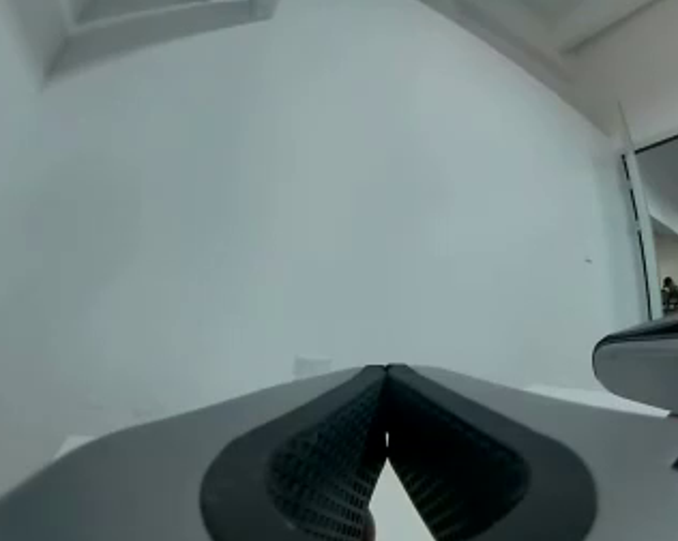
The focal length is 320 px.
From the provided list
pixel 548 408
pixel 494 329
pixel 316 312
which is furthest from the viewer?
pixel 494 329

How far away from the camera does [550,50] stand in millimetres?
1950

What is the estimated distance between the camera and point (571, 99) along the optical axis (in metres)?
2.024

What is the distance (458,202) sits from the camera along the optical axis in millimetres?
1080

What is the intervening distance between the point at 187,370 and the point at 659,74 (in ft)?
11.344

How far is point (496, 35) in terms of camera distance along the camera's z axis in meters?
1.669

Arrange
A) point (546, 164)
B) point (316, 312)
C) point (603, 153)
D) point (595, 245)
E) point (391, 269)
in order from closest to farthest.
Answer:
point (316, 312)
point (391, 269)
point (546, 164)
point (595, 245)
point (603, 153)

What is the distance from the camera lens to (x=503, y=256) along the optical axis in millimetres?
1154

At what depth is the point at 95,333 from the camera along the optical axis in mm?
634

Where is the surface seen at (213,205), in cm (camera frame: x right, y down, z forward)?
(-30.4, -15.0, 75.4)

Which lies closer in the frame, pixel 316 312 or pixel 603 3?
pixel 316 312

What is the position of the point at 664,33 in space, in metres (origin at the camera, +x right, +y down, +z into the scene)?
(2.600, -1.829, 1.373)

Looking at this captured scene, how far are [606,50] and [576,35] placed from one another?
317 mm

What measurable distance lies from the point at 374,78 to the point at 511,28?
1697 millimetres

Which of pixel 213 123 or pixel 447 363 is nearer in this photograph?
pixel 213 123

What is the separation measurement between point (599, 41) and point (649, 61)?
0.535 metres

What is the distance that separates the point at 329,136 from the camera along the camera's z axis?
89.3 centimetres

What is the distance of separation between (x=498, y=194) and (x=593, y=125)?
1.534 m

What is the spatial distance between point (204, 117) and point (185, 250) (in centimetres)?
34.2

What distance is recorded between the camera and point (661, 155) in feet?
5.983

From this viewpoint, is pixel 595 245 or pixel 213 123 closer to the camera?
pixel 213 123

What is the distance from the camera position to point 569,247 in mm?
1390

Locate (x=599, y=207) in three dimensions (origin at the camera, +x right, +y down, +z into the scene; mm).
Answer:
(1638, -350, 1625)
